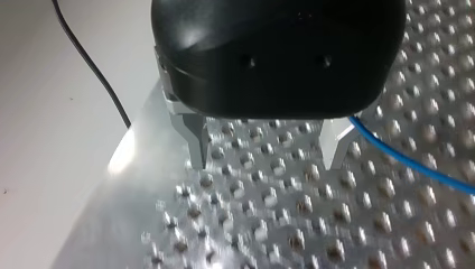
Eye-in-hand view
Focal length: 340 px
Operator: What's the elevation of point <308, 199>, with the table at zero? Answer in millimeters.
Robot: 0 mm.
